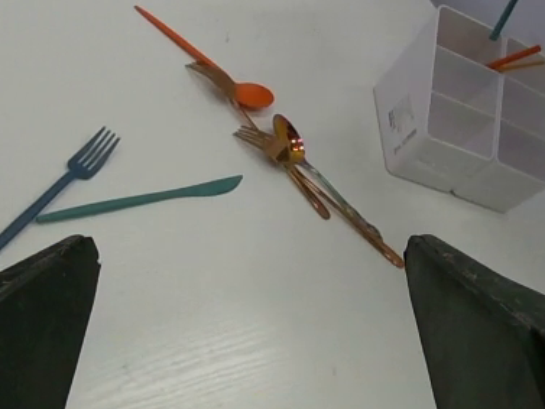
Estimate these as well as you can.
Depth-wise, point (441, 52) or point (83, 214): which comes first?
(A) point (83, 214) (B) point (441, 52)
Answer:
A
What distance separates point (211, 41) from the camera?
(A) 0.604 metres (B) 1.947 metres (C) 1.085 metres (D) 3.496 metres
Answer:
A
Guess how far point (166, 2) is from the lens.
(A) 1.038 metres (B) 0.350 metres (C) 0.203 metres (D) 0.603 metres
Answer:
D
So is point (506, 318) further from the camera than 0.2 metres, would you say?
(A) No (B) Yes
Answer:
A
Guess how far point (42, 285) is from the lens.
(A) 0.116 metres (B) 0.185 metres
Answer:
A
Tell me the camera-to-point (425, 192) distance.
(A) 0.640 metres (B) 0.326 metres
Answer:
A
